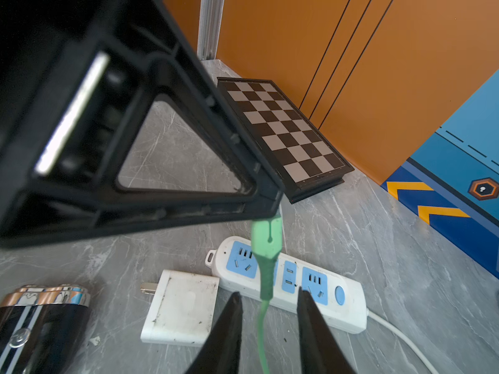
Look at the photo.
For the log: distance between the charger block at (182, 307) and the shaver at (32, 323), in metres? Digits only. 0.101
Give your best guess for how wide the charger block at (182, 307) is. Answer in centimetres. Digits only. 5.5
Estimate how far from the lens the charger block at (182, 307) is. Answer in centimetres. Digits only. 19.1
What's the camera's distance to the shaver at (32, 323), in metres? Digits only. 0.152
